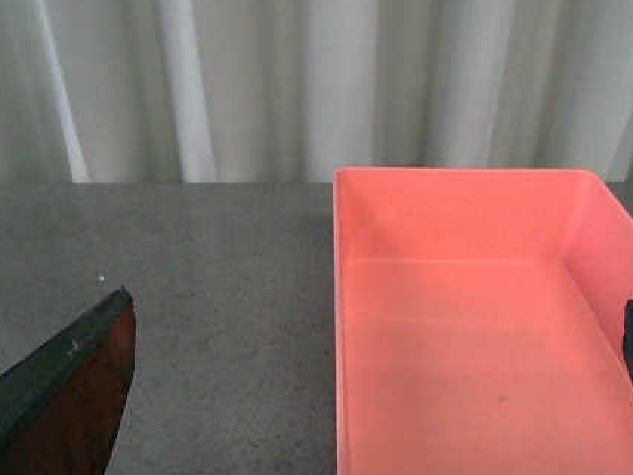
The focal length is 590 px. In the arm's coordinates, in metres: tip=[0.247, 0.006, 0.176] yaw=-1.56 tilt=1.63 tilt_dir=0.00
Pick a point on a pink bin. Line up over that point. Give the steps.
Pink bin: pixel (490, 410)
Spot straight below the gripper: below the image
Error right in the image: about 0.111 m
Error up in the image: about 0.229 m
Image right, in the arm's axes = (cos(yaw), sin(yaw)) = (cos(-1.56), sin(-1.56)) = (0.011, -1.000)
Image up, in the arm's axes = (-sin(yaw), cos(yaw)) = (1.000, 0.011)
Move = error right * image right + error up * image up = 0.111 * (0.011, -1.000) + 0.229 * (1.000, 0.011) = (0.230, -0.108) m
New position = tip + move = (0.247, 0.006) + (0.230, -0.108) = (0.477, -0.102) m
Distance to move = sqrt(0.230^2 + (-0.108)^2) = 0.254 m
Lined up before the move (within 0.02 m)? 0.254 >= 0.02, so no
